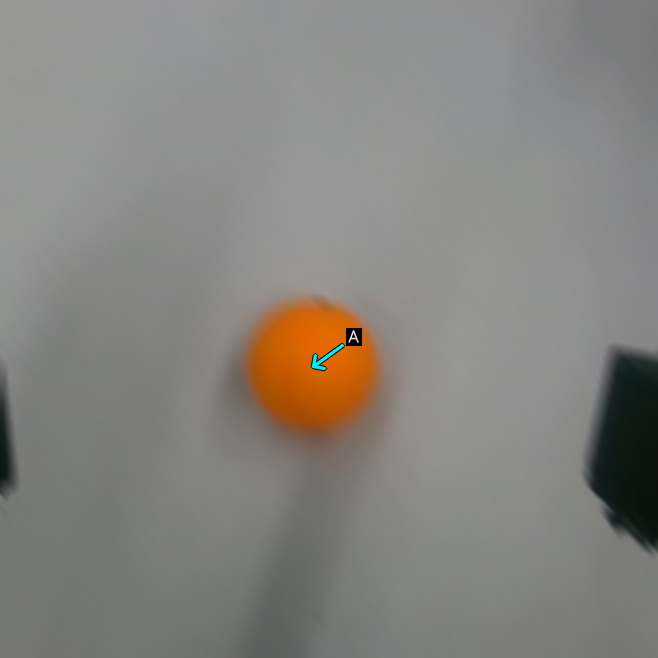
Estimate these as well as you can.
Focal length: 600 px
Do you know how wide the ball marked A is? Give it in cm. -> 4.0 cm
